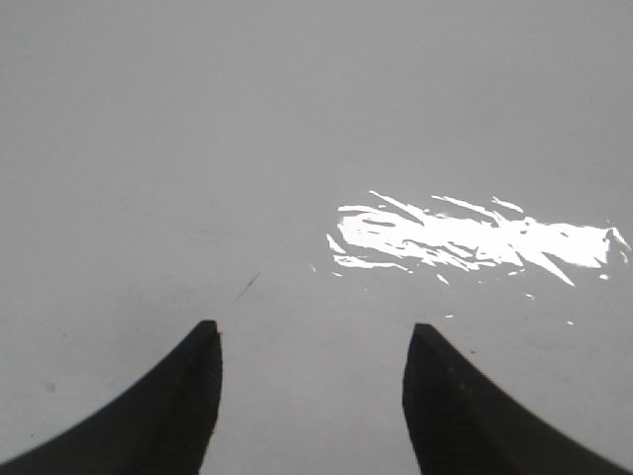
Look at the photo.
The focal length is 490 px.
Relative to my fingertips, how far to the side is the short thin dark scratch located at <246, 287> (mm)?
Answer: left 31 mm
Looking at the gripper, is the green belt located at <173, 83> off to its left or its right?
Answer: The camera can't see the green belt from here.
